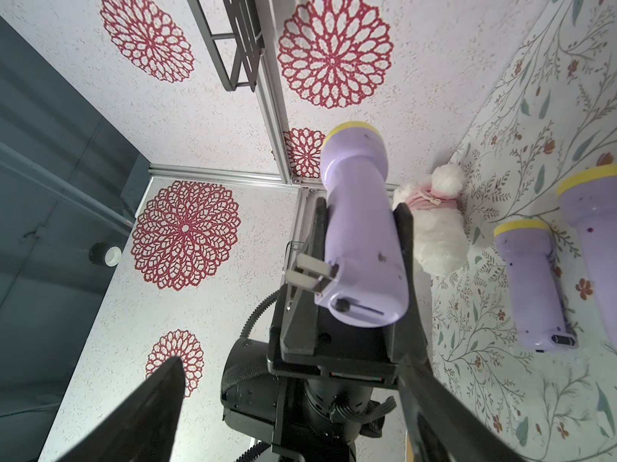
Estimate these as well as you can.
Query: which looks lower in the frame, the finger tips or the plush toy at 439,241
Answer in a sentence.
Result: The finger tips are lower in the frame.
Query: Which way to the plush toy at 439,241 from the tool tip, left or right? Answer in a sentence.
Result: In the photo, the plush toy at 439,241 is found to the right of the gripper.
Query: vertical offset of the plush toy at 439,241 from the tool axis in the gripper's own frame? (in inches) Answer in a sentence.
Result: For the arm to point straight at the plush toy at 439,241, its up/down shift in the gripper's frame is 3.9 in down.
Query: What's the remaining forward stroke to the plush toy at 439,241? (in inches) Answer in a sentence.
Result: To be level with the plush toy at 439,241, the gripper must still advance 10.5 in.
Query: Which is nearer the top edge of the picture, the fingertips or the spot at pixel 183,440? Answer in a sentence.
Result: The fingertips are nearer the top of the picture than the spot at pixel 183,440.
